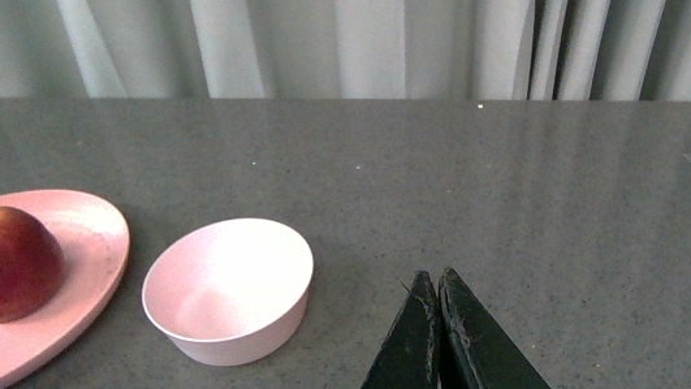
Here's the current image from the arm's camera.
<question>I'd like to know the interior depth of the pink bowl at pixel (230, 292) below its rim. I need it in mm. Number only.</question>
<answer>38</answer>
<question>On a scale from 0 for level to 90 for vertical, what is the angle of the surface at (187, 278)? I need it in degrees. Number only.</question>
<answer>53</answer>
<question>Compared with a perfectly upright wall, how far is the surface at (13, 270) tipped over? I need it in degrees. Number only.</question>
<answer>16</answer>
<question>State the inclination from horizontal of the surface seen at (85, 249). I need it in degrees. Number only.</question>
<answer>5</answer>
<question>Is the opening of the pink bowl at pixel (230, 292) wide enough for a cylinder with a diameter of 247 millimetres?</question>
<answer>No</answer>
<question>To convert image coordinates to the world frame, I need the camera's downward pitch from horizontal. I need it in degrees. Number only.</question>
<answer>35</answer>
